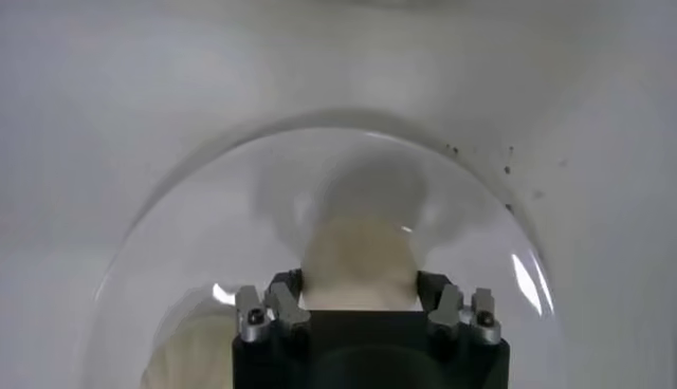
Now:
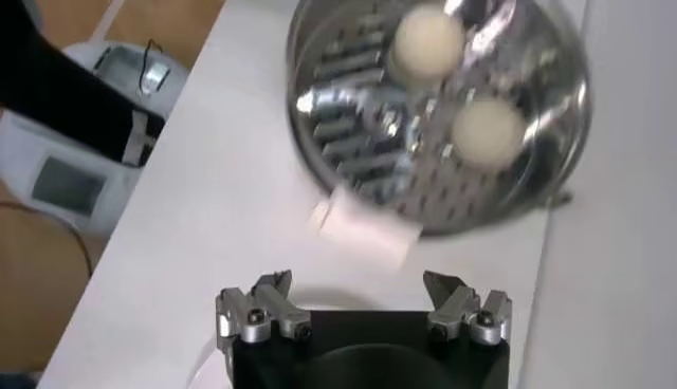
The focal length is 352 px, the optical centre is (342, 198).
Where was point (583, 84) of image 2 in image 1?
out of view
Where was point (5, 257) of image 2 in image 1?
out of view
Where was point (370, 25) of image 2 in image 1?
out of view
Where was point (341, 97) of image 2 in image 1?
out of view
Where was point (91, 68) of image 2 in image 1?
out of view
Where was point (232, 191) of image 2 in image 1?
out of view
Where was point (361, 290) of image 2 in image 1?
[380, 103]
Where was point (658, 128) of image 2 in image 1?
out of view
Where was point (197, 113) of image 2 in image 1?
out of view
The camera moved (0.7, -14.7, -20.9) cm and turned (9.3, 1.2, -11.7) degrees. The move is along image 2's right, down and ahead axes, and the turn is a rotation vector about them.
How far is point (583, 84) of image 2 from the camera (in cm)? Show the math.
Same point in image 1: out of view, so can't triangulate
Depth ~ 33.1 cm
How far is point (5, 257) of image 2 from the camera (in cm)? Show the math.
Same point in image 1: out of view, so can't triangulate
Depth ~ 110.6 cm
